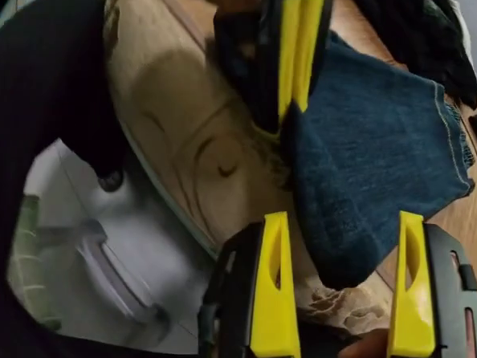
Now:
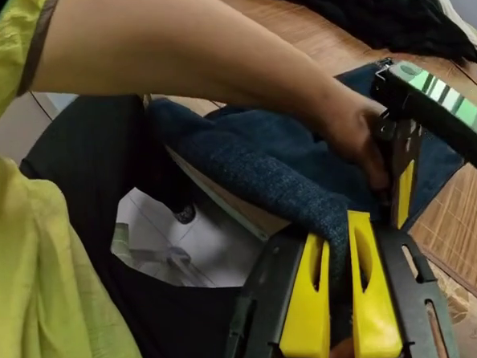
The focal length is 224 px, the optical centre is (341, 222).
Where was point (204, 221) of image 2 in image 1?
[130, 193]
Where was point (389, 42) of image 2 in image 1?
[413, 60]
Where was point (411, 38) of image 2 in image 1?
[431, 64]
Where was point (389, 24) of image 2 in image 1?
[420, 41]
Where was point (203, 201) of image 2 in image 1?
[134, 170]
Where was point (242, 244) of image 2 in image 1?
[172, 232]
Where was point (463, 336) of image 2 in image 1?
out of view
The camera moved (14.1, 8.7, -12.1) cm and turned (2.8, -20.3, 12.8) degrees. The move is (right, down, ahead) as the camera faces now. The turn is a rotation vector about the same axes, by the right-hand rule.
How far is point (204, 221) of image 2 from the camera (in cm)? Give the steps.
In image 1: (130, 193)
Lens distortion: too large to triangulate
Depth ≈ 99.4 cm
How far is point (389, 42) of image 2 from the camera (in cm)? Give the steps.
In image 1: (413, 60)
Lens distortion: too large to triangulate
Depth ≈ 66.0 cm
